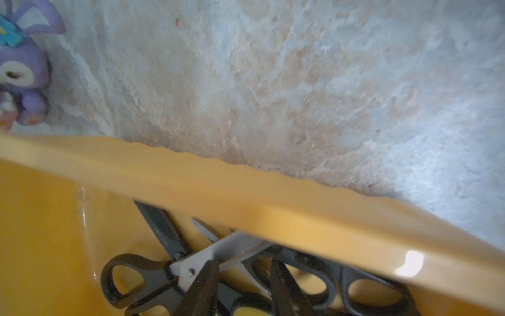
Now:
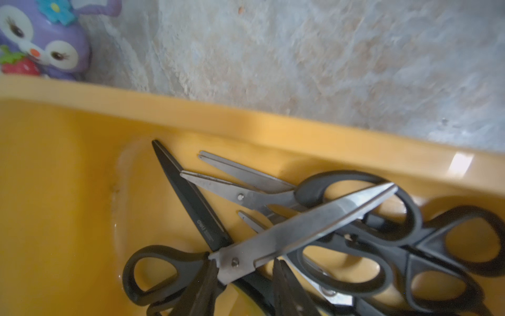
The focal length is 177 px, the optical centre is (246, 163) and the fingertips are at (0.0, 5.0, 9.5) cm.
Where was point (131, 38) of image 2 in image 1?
[84, 53]
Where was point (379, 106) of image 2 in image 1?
[314, 116]
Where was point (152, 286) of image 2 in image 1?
[128, 290]
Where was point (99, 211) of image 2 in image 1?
[68, 218]
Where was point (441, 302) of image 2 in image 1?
[377, 308]
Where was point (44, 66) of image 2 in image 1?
[4, 85]
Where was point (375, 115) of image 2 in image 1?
[310, 126]
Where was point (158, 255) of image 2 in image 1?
[127, 263]
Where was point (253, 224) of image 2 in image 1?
[209, 233]
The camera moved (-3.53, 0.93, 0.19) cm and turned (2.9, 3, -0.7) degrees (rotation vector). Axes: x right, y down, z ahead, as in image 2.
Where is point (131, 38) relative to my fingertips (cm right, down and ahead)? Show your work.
Same point in image 1: (84, 53)
Lens distortion: small
Without the rotation = (84, 53) rotated by (-2.9, -3, 0.7) degrees = (73, 58)
Shift in x = 73 − 131 = -58 px
Pixels from centre = 73 − 246 = -173 px
Depth = (focal length × move right − pixels from centre × move ahead) / shift = (177 × (-3.53) − (-173) × 0.19) / (-58) = (-624.81 − (-32.87)) / (-58) = -591.94 / (-58) = 10.2 cm
Right of the camera ≈ -6.6 cm
Down from the camera ≈ -6.8 cm
Offset = (right, down, depth) − fingertips = (-6.6, -6.8, 10.2) − (0.0, 5.0, 9.5) = (-6.6, -11.8, 0.7) cm
Between the fingers? no
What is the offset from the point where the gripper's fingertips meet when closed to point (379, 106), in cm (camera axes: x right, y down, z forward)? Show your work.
Same point in image 1: (314, 116)
Lens distortion: small
Without the rotation = (314, 116) rotated by (-2.9, -3, 0.7) degrees = (303, 127)
Shift in x = 303 − 379 = -76 px
Pixels from centre = 303 − 246 = 57 px
Depth = (focal length × move right − pixels from centre × move ahead) / shift = (177 × (-3.53) − 57 × 0.19) / (-76) = (-624.81 − 10.83) / (-76) = -635.64 / (-76) = 8.4 cm
Right of the camera = (x − centre x) × depth / focal length = (379 − 246) × 8.4 / 177 = 6.3 cm
Down from the camera = (y − centre y) × depth / focal length = (106 − 163) × 8.4 / 177 = -2.7 cm
Offset = (right, down, depth) − fingertips = (6.3, -2.7, 8.4) − (0.0, 5.0, 9.5) = (6.3, -7.7, -1.1) cm
Between the fingers? no
